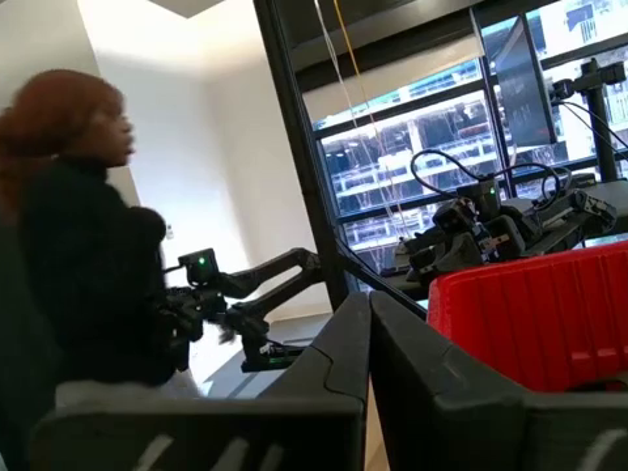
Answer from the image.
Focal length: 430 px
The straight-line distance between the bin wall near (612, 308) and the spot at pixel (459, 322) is 20.4 centimeters.
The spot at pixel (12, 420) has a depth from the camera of 234.4 centimeters.
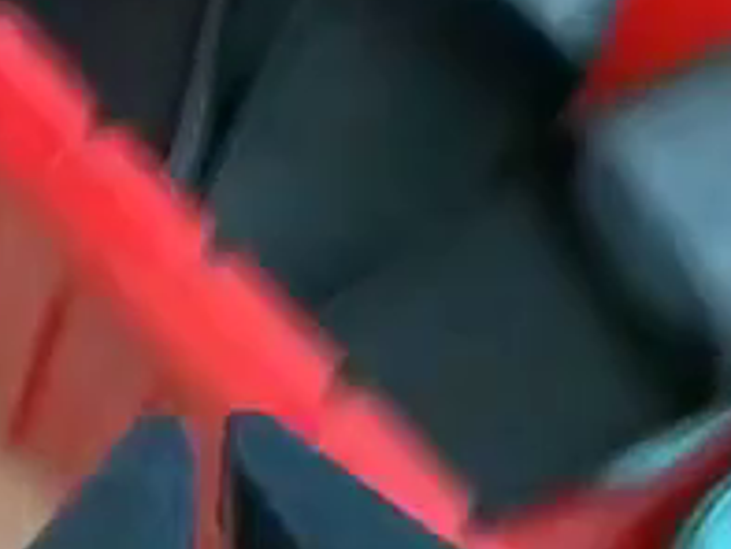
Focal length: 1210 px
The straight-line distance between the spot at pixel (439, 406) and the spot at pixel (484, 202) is 7.0 centimeters.
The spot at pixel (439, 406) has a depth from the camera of 36.0 centimeters.
